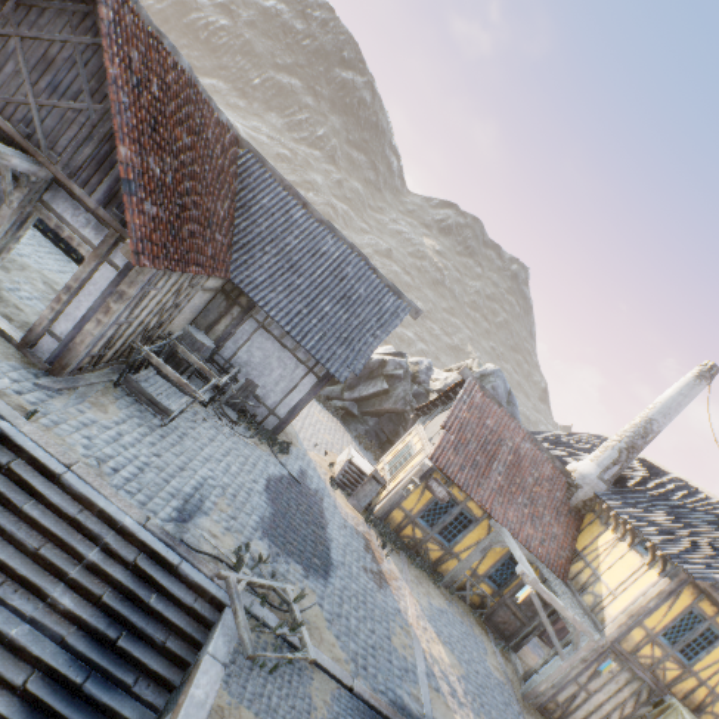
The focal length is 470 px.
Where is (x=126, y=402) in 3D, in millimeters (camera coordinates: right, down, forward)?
(-5009, 961, 10293)

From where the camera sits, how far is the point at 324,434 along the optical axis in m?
19.3

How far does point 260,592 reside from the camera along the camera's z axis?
8.36 metres

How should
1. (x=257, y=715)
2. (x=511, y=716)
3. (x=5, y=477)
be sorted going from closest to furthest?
(x=257, y=715) → (x=5, y=477) → (x=511, y=716)

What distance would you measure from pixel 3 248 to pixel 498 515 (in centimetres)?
1443

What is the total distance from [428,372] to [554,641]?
1492 centimetres

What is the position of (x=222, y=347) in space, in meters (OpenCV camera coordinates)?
(-4.11, -0.30, 14.41)

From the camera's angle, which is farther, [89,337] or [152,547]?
[89,337]

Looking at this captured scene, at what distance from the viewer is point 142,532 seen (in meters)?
7.46

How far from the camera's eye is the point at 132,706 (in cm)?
623

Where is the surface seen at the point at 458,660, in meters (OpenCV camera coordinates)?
(2.63, 8.03, 11.86)

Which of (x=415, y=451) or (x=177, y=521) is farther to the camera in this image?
(x=415, y=451)

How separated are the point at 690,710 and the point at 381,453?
14.5 m

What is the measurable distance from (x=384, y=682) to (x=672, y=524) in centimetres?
1086

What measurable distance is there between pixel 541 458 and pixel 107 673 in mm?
14792

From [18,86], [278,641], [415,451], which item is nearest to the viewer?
[278,641]

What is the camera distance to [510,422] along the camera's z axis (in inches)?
662

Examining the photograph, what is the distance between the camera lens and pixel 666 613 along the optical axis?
1247 centimetres

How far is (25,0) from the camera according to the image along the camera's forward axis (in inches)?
318

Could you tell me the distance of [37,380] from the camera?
28.7 feet

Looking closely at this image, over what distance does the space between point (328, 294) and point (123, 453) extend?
766 cm

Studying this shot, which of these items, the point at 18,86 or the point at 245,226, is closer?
the point at 18,86

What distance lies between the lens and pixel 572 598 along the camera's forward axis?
13956 millimetres
